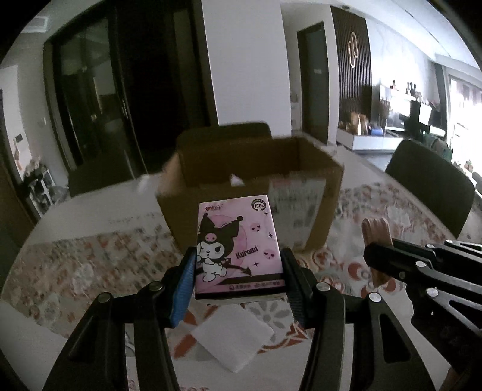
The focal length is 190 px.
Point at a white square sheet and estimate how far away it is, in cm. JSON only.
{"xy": [235, 340], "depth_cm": 18.9}
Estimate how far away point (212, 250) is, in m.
0.109
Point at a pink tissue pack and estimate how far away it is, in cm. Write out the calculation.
Position in the image: (237, 246)
Edge pixels: (196, 252), (277, 242)
Span in pixels = √((277 − 196)² + (252 − 242)²) = 82 px
True span ≈ 5.0 cm
Depth = focal length × true span / span in pixels = 190 × 5.0 / 82 = 11.6 cm
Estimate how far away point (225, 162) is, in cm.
33.1
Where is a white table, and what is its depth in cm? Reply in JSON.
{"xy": [90, 217], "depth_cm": 45.2}
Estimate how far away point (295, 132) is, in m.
3.345
